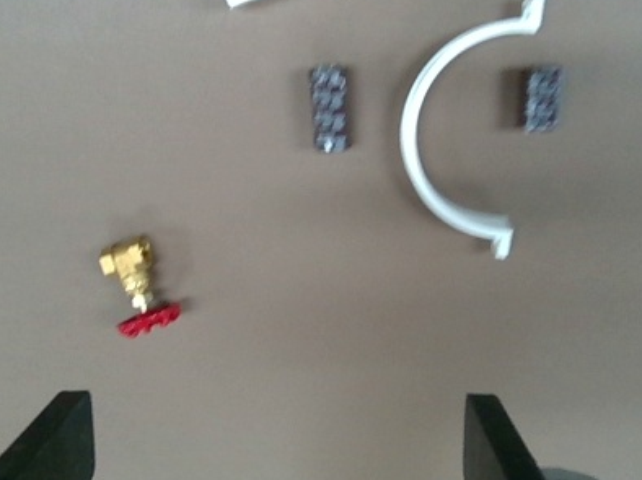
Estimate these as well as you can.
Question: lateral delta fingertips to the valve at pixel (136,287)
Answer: Approximately 5.3 inches left.

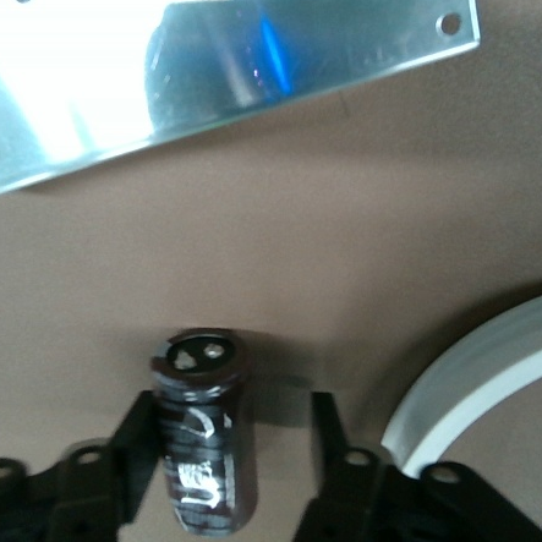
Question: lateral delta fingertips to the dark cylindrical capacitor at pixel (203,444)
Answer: Approximately 0.3 inches left.

